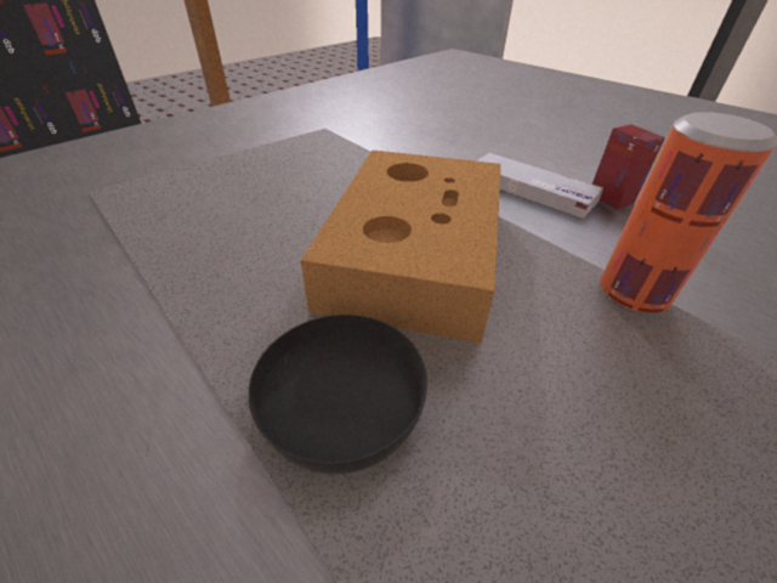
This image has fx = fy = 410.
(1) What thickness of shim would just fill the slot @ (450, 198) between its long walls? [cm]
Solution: 1.3 cm
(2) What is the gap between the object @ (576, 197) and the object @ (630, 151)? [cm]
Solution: 0.6 cm
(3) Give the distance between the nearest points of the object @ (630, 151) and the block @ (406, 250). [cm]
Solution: 12.4 cm
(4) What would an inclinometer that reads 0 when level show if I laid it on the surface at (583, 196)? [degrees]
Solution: 2 degrees
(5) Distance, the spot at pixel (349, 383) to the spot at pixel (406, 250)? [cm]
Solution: 9.8 cm
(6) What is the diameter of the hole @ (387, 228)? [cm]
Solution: 3.7 cm
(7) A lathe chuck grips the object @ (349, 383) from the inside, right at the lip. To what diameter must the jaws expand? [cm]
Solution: 10.2 cm
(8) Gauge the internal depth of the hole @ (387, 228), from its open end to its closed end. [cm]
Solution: 1.2 cm
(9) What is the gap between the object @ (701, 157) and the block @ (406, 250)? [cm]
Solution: 9.0 cm
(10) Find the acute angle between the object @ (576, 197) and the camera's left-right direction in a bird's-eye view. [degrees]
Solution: 40 degrees
